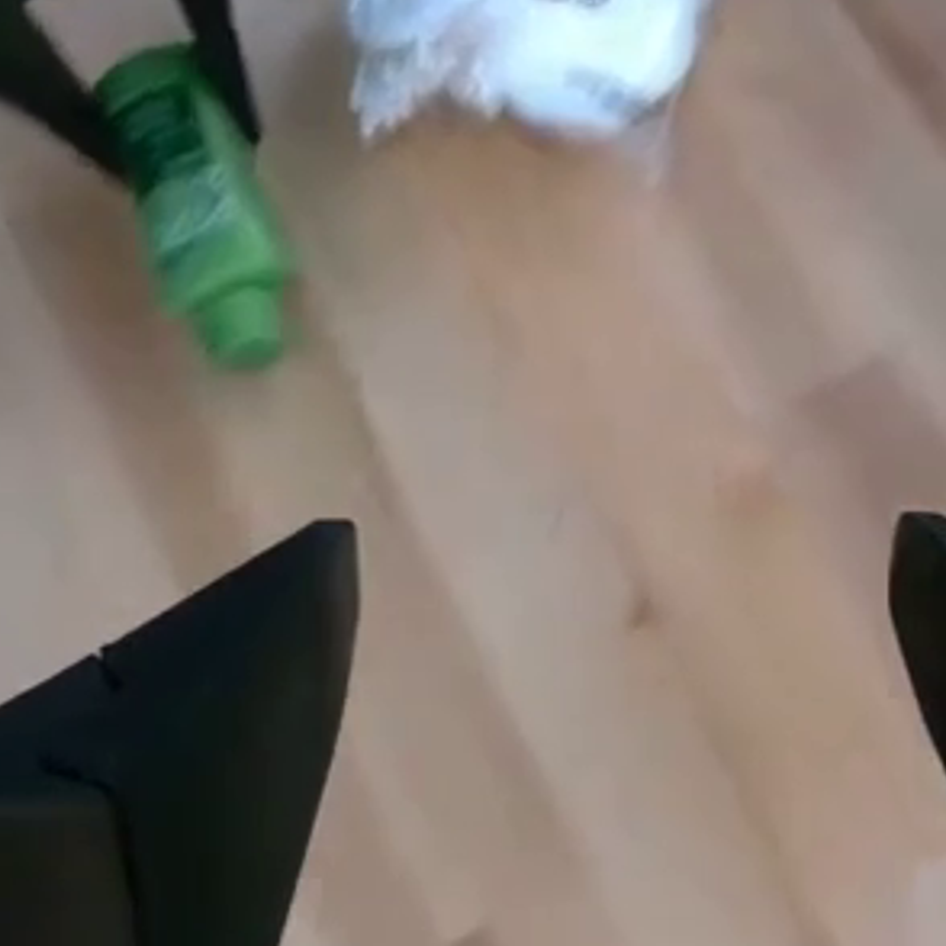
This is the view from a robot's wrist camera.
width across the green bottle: 3.4 centimeters
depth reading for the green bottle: 29.1 centimeters
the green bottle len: 9.8 centimeters
